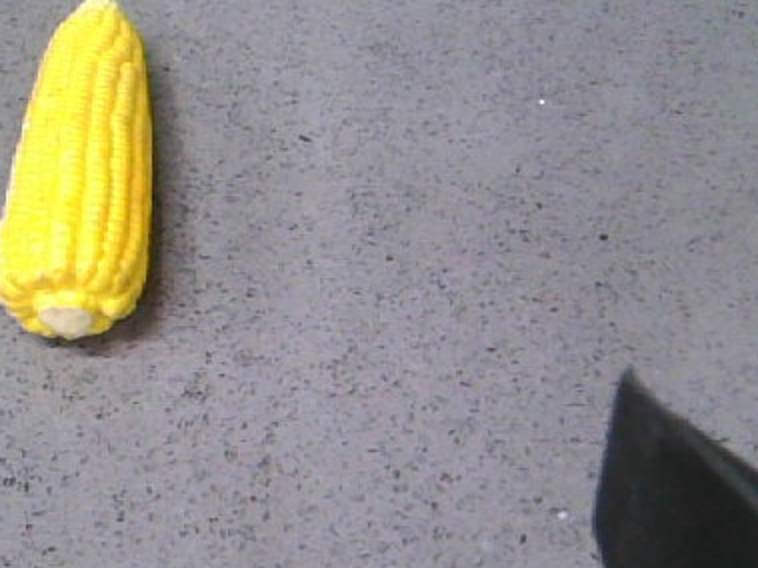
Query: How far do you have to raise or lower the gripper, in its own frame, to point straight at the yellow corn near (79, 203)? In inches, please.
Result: down by 1.6 inches
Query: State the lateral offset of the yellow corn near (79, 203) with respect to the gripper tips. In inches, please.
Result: left by 2.7 inches
